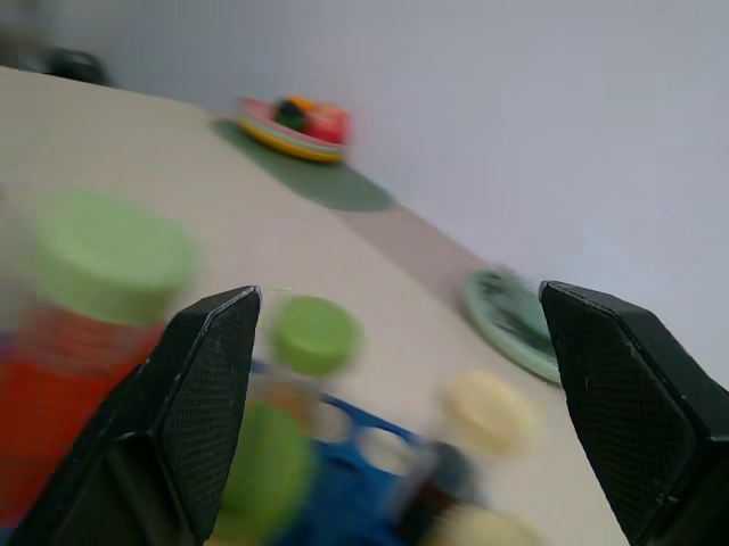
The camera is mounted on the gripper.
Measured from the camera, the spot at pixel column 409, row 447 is 9.3 in away.
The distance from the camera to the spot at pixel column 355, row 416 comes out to 9.3 in.
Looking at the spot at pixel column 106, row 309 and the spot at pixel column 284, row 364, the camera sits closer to the spot at pixel column 106, row 309.
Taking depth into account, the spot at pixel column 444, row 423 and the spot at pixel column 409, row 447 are 3.1 in apart.
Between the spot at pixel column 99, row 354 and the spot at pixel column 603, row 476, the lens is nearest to the spot at pixel column 603, row 476.
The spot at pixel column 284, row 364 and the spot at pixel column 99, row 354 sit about 2.5 in from each other.
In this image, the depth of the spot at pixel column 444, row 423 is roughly 6.6 in.
